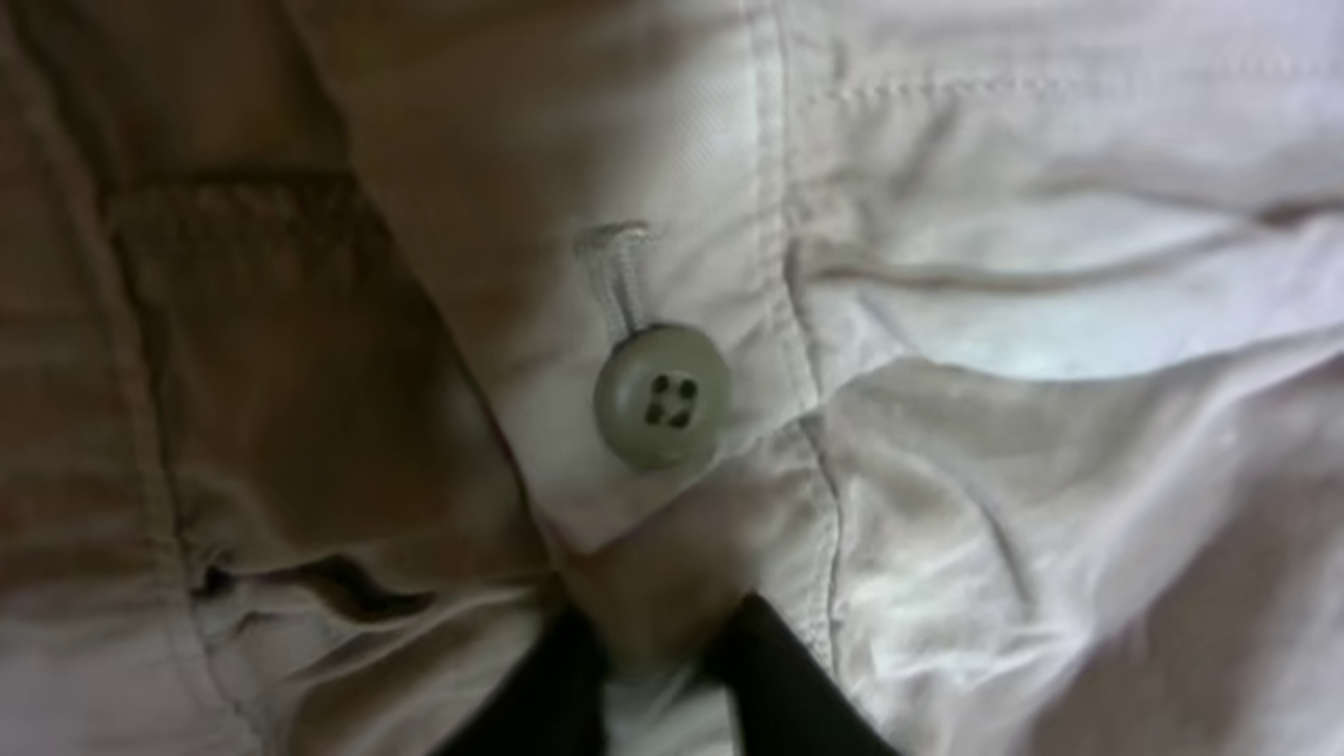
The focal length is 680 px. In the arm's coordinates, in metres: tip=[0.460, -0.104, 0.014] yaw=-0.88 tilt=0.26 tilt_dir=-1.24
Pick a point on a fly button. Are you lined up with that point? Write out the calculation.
Fly button: pixel (666, 400)
Going straight down, the gripper lands at: (668, 620)
Offset right in the picture ≈ 0.000 m
Offset up in the picture ≈ 0.035 m
Picture right, in the arm's axes = (cos(yaw), sin(yaw)) = (cos(-0.88), sin(-0.88)) = (0.637, -0.771)
Picture up, in the arm's axes = (-sin(yaw), cos(yaw)) = (0.771, 0.637)
Move = offset right × picture right + offset up × picture up = 0.000 × (0.637, -0.771) + 0.035 × (0.771, 0.637) = (0.027, 0.022) m
New position = tip + move = (0.460, -0.104) + (0.027, 0.022) = (0.487, -0.082) m
Length of the move = √(0.027² + 0.022²) = 0.035 m
Lined up (within 0.02 m)? 0.035 ≥ 0.02, so no
